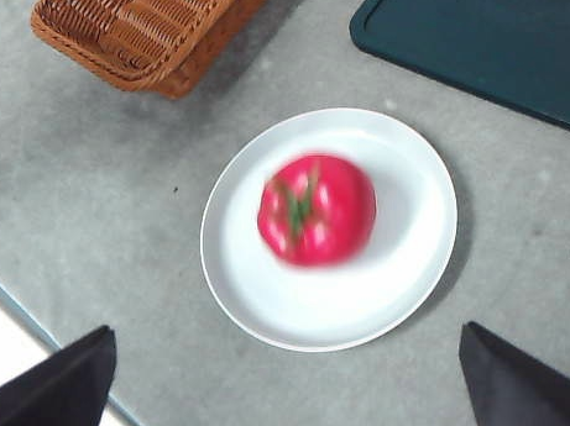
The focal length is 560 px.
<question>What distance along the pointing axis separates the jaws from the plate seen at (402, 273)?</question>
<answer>roughly 22.7 centimetres</answer>
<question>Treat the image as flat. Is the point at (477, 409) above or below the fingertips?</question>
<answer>below</answer>
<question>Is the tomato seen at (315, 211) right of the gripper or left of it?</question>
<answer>right</answer>
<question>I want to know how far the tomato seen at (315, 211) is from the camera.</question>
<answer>roughly 34.6 centimetres</answer>
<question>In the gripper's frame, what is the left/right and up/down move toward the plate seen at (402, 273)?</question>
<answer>7.6 centimetres to the right, 10.3 centimetres down</answer>
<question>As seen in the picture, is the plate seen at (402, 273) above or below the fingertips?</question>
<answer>above</answer>
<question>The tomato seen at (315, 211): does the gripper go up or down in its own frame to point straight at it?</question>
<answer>down</answer>
